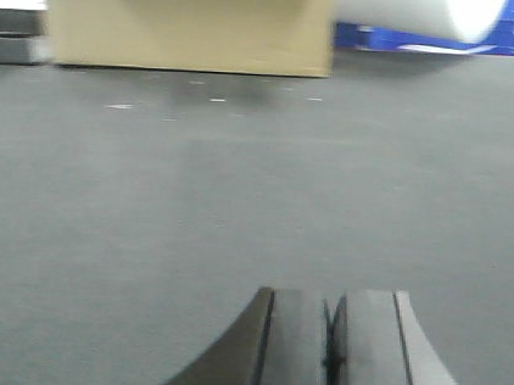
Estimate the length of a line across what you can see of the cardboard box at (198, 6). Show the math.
Physical span: about 43.2 cm
Endpoints: (49, 6), (331, 6)
Span in pixels = 331 - 49 = 282 px
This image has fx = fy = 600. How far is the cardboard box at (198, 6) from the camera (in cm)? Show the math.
Depth = focal length * physical span / span in pixels = 600 * 43.2 / 282 = 91.9 cm
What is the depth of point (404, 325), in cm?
10.2
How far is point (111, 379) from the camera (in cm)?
30.2
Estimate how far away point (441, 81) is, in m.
1.097
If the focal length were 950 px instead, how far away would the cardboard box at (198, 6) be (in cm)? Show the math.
Depth = focal length * physical span / span in pixels = 950 * 43.2 / 282 = 145.5 cm
